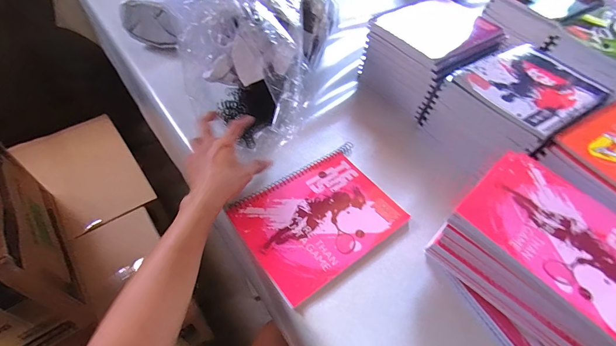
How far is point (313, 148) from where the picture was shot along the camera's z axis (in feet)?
1.677

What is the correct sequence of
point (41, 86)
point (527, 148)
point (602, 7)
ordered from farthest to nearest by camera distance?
1. point (41, 86)
2. point (602, 7)
3. point (527, 148)

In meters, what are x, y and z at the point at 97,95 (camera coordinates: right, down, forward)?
(-0.830, -0.305, 1.316)

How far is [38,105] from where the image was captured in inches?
45.51

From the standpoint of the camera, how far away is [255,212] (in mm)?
433

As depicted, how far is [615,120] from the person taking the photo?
1.477ft

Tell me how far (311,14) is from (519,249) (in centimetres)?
43.6

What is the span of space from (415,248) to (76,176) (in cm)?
96.2

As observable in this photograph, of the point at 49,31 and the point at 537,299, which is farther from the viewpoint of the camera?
the point at 49,31

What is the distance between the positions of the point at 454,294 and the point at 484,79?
302 millimetres

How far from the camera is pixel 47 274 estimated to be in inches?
24.33

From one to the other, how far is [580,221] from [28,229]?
0.846 m

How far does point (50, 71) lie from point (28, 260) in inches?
34.52

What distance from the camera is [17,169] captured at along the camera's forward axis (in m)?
0.780

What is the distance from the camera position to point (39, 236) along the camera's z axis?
2.112ft

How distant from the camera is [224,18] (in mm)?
477

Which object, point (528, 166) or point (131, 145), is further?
point (131, 145)

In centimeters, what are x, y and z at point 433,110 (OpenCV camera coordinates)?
(20.1, -10.0, 53.6)

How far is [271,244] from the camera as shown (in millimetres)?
410

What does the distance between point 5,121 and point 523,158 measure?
138.9 cm

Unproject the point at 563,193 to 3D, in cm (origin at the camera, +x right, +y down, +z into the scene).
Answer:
(28.5, 2.2, 37.2)

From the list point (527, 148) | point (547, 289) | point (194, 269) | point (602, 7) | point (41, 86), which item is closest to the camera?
point (547, 289)

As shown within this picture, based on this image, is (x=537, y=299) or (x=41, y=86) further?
(x=41, y=86)
